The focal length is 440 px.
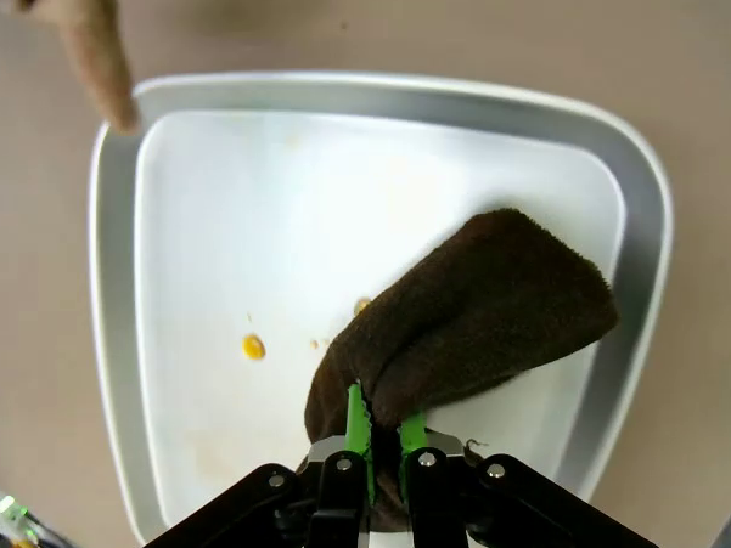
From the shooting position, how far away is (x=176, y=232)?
0.784ft

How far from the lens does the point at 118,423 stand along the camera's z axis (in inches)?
10.01

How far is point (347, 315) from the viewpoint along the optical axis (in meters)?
0.226

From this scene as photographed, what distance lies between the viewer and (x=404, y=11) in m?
0.190

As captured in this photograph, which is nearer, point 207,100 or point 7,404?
point 207,100

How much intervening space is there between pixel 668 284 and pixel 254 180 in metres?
0.219

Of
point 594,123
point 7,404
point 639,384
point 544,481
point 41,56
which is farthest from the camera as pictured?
point 7,404

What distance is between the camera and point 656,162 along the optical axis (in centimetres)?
16.0

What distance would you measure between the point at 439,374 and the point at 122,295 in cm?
21.0

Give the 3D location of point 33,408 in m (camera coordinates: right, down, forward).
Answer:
(-0.311, 0.125, 0.319)

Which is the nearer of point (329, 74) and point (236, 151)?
point (329, 74)

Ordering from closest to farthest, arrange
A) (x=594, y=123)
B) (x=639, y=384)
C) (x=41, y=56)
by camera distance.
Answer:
(x=594, y=123), (x=639, y=384), (x=41, y=56)

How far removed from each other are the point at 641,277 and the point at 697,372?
0.076 m

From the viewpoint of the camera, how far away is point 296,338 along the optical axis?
23.6 centimetres

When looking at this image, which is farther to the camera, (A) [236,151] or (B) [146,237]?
(B) [146,237]

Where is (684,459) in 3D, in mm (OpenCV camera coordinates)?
(190, 110, 199)

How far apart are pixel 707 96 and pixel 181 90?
0.879 feet

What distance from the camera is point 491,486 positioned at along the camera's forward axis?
85 millimetres

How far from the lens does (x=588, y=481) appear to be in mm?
193

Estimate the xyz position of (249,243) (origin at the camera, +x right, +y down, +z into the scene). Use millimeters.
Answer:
(-61, -16, 231)

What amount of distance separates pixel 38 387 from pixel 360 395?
0.344 meters

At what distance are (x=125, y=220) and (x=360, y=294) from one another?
14.7 centimetres

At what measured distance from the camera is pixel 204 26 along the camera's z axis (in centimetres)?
21.3
